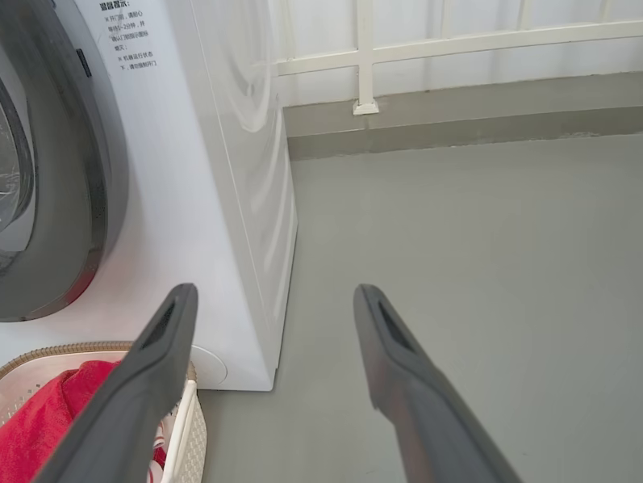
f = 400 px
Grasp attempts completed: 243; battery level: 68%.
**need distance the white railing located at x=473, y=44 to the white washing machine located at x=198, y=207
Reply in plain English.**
Approximately 3.9 feet.

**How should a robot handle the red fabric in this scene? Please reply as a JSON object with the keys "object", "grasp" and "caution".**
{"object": "red fabric", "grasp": "pinch a raised fold gently and lift straight up", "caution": "avoid snagging the fabric on the rim of its container"}

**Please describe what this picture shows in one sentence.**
Two dark gripper fingers extend over a grey floor, with a white front-loading washing machine and a basket of red fabric on the left and a pale railing along the back.

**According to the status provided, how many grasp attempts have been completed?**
A total of 243 grasp attempts have been completed.

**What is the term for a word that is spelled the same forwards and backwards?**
Such a word is called a palindrome.

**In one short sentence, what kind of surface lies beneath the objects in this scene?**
The objects are on a smooth, plain grey floor.

